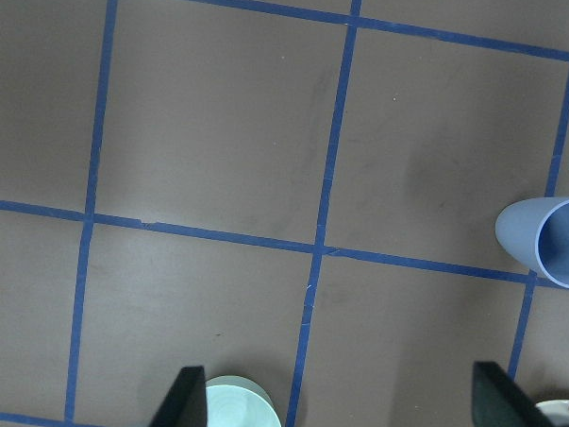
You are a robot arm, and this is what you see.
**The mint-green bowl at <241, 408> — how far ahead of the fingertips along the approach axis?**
around 12.2 inches

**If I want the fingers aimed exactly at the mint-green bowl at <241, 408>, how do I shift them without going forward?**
left by 3.3 inches; down by 7.6 inches

